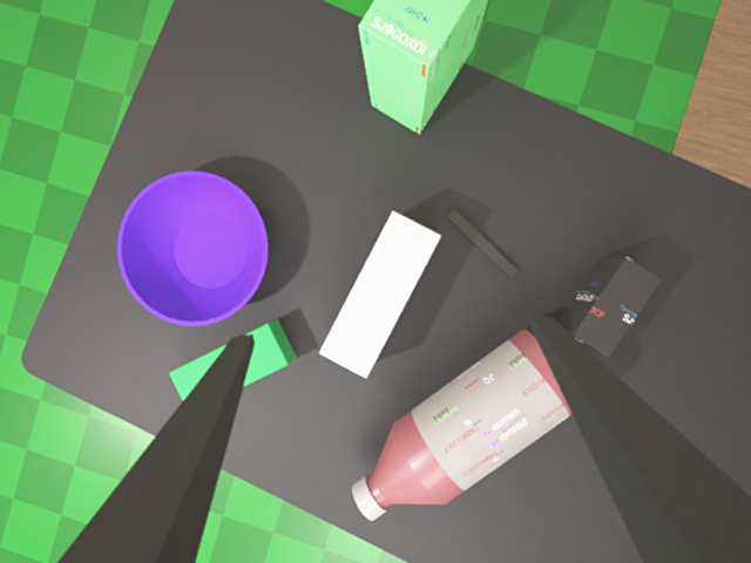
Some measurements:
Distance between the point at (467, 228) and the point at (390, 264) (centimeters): 8.5
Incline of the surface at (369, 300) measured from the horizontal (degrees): 0
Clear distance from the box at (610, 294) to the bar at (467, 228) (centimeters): 5.0
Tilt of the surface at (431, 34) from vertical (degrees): 90
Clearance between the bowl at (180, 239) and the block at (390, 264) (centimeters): 6.8
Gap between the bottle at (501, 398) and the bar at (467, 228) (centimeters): 4.4
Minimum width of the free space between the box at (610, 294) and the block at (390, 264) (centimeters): 12.0
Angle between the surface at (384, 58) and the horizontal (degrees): 90
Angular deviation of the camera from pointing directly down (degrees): 4
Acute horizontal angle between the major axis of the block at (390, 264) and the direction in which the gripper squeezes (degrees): 59
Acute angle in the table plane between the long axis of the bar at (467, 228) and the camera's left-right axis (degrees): 45
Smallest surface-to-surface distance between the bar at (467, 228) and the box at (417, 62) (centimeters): 7.0
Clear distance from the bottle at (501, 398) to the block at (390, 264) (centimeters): 4.5
